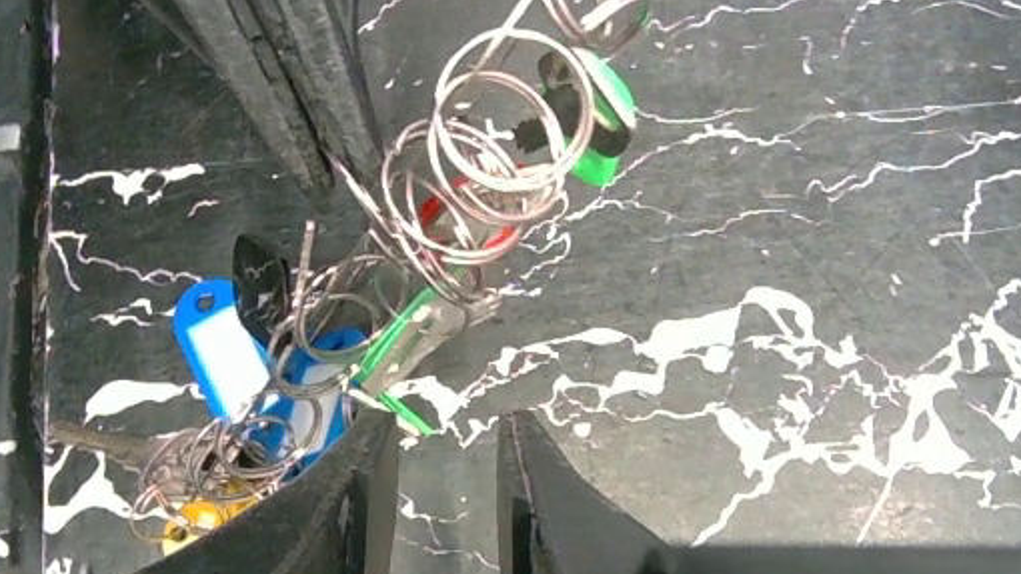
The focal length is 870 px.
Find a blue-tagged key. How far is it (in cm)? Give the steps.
Pixel: (223, 355)
Edges: (190, 364), (250, 336)
Apparent size = √((250 − 190)² + (364 − 336)²) = 66 px
Physical size ≈ 1.8 cm
Depth = focal length × physical size ÷ apparent size = 870 × 1.8 ÷ 66 = 23.7 cm
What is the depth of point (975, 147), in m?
0.264
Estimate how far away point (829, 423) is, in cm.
24.0
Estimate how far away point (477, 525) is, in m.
0.230
